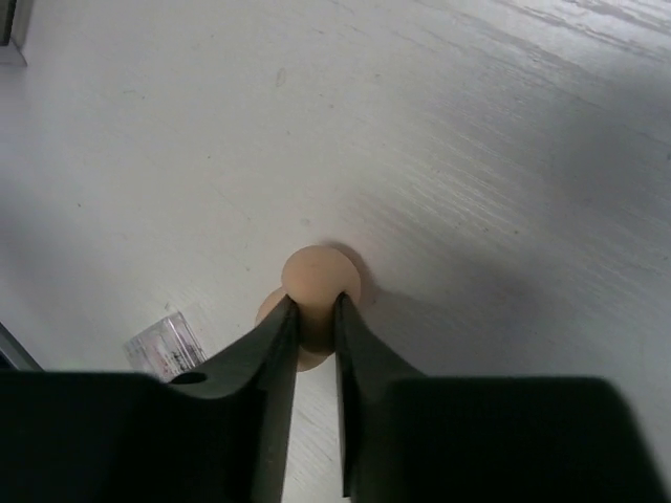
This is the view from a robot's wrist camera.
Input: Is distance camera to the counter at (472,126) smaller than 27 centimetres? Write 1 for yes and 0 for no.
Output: 1
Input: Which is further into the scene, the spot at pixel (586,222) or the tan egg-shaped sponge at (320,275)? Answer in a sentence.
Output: In terms of distance to the camera, between the spot at pixel (586,222) and the tan egg-shaped sponge at (320,275) the larger belongs to the tan egg-shaped sponge at (320,275).
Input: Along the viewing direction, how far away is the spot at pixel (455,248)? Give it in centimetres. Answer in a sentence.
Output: From the viewpoint of this photo, the spot at pixel (455,248) is 13.3 centimetres away.
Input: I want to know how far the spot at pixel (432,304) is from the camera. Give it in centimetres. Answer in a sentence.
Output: The distance between the lens and the spot at pixel (432,304) is 14.4 centimetres.
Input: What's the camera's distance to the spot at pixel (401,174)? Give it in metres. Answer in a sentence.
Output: Measured from the camera, the spot at pixel (401,174) is 0.135 metres away.
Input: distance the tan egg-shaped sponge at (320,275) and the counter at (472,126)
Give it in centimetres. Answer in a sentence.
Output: The segment joining the tan egg-shaped sponge at (320,275) and the counter at (472,126) has a length of 6.6 centimetres.
